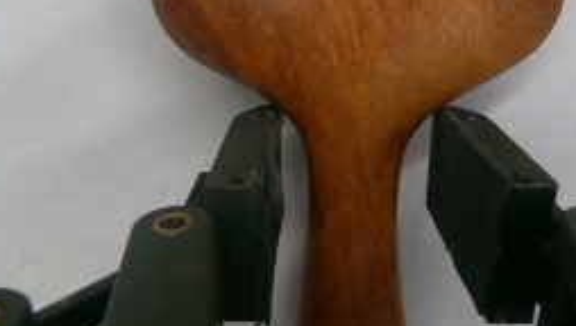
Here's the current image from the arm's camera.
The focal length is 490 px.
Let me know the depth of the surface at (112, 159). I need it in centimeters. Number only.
12.7

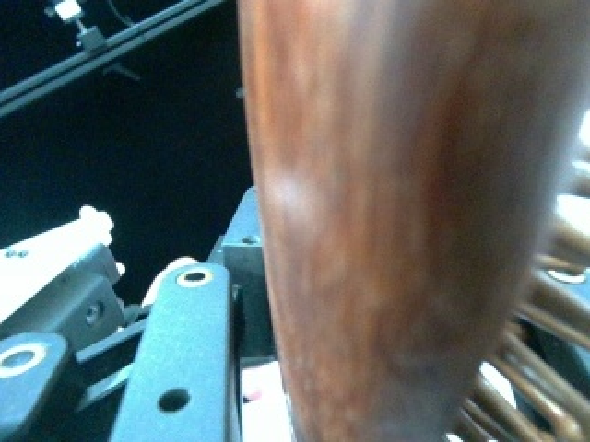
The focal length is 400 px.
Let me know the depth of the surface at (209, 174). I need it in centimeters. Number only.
123.2

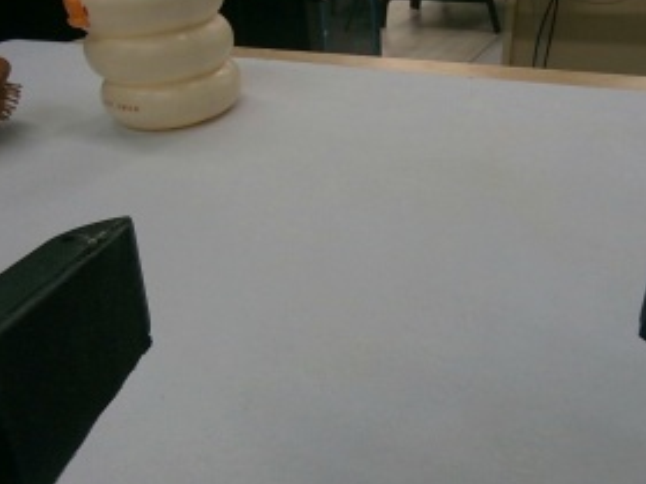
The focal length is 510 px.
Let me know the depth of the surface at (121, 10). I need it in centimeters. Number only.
32.1

